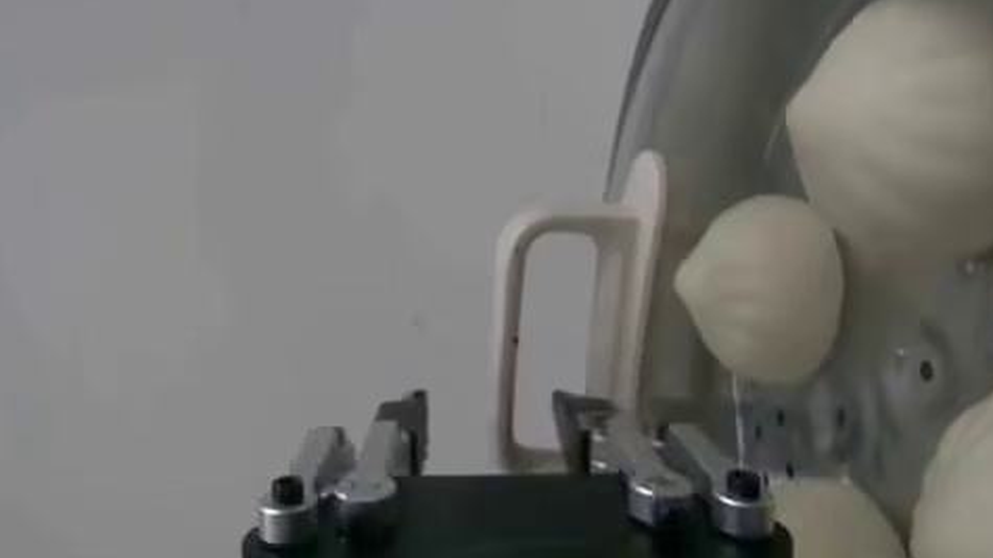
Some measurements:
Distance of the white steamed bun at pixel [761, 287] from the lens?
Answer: Approximately 10.2 inches.
